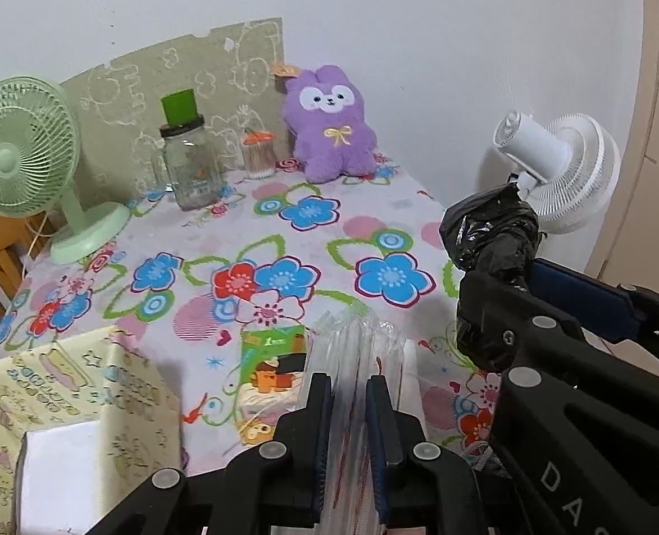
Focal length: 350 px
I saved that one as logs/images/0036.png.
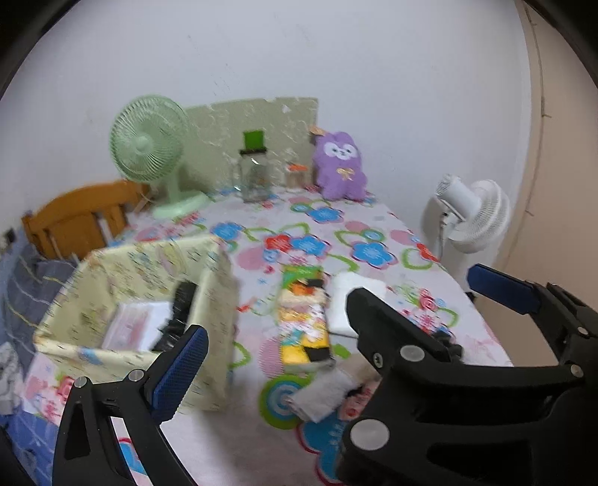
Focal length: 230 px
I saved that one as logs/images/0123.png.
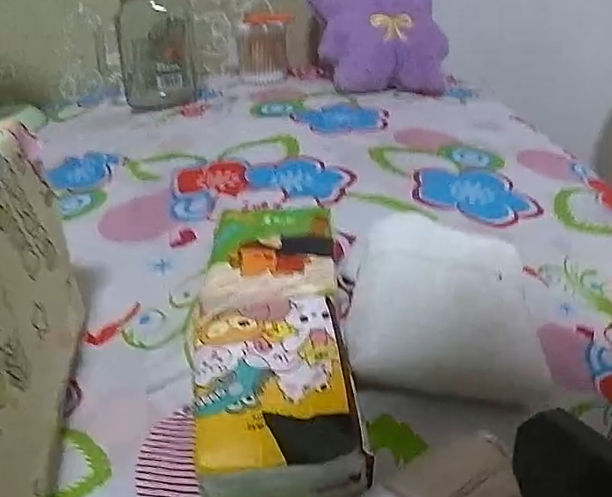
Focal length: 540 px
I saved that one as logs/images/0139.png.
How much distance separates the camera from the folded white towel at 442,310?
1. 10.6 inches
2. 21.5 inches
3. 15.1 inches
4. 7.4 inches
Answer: 4
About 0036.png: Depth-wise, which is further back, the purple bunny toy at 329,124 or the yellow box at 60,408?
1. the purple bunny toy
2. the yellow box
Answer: 1
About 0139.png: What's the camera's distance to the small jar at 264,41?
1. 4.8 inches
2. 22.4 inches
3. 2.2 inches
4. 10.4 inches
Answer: 2
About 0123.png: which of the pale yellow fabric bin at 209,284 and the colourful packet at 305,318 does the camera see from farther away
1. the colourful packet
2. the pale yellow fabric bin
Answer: 1
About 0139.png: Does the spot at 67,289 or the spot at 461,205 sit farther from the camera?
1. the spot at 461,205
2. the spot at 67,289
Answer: 1
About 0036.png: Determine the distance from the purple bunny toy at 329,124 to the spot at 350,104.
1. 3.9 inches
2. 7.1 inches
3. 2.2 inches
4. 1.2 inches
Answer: 3
